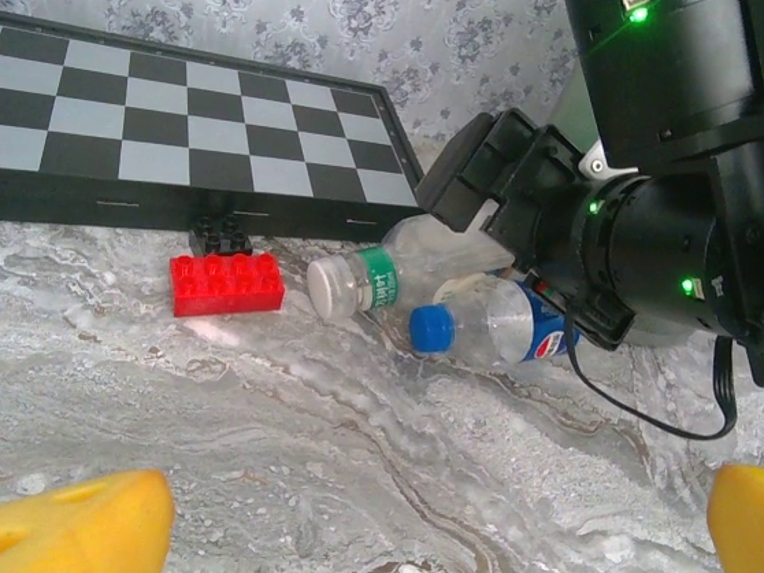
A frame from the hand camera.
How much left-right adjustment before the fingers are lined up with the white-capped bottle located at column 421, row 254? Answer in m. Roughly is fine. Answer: 0.01 metres left
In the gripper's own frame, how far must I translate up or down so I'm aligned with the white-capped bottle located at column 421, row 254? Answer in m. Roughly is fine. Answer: 0.06 metres down
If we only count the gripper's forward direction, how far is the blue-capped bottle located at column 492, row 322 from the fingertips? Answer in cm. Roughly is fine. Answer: 23 centimetres
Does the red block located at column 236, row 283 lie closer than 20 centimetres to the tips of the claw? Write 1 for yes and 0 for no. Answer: 0
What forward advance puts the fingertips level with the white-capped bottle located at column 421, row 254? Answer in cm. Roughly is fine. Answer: 27 centimetres
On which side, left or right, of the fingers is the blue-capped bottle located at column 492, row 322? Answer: right
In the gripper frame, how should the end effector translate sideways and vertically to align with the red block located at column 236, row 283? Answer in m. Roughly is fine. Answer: 0.12 metres left, then 0.06 metres down
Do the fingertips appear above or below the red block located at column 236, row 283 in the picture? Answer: below
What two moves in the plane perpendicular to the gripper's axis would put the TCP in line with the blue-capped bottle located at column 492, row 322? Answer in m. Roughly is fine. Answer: 0.04 metres right, then 0.09 metres down
